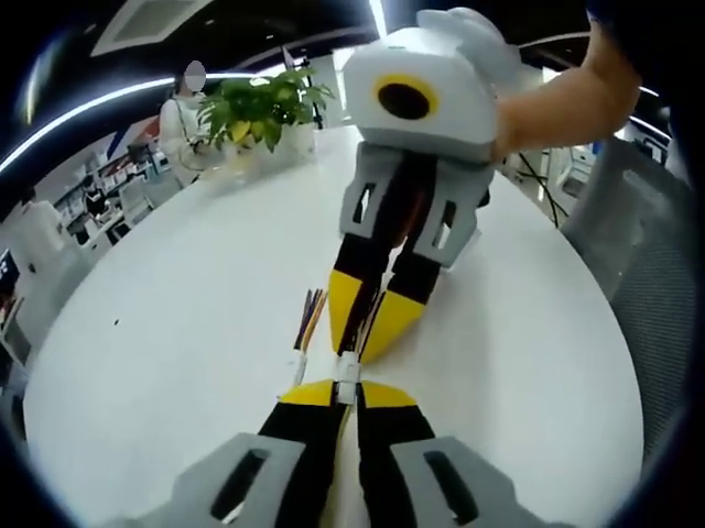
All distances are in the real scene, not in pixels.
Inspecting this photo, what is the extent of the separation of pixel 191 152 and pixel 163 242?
104.2 centimetres

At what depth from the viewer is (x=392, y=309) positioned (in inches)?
4.66

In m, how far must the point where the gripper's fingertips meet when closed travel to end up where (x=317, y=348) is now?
0.034

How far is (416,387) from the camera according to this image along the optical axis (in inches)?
4.74

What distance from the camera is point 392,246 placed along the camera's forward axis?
0.480ft

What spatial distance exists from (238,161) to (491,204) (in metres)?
0.596

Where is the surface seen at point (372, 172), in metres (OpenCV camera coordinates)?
(0.014, -0.060, 0.129)

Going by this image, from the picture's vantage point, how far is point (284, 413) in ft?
0.231

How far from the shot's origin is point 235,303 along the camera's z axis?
19.9 cm

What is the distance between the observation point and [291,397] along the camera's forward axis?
8.3 cm

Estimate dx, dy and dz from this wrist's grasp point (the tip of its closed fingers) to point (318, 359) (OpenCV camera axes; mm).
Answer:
(-17, 6, 21)

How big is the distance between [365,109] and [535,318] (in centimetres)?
18.3

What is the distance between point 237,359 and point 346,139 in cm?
93.2

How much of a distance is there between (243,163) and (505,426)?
689 mm

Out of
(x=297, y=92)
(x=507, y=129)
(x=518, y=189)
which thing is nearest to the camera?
(x=507, y=129)

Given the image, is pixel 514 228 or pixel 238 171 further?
pixel 238 171

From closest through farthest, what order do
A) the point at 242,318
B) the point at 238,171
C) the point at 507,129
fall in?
1. the point at 507,129
2. the point at 242,318
3. the point at 238,171

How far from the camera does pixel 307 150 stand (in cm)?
57.0

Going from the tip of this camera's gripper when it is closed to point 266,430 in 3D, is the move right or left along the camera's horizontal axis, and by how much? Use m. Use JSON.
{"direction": "left", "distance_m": 0.024}

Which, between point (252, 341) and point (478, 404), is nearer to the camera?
point (478, 404)

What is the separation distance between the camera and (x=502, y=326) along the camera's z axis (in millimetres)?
138

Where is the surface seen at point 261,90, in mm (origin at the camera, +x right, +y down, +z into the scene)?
(-217, -454, 413)

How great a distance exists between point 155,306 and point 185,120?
4.515 feet

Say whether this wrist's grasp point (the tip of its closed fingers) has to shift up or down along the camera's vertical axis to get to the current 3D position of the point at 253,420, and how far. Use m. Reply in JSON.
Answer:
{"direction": "down", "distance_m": 0.041}

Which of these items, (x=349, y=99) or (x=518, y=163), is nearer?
(x=349, y=99)

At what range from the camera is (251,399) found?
0.413 feet

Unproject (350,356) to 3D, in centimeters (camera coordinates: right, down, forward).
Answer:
(0.1, 5.0, 13.2)
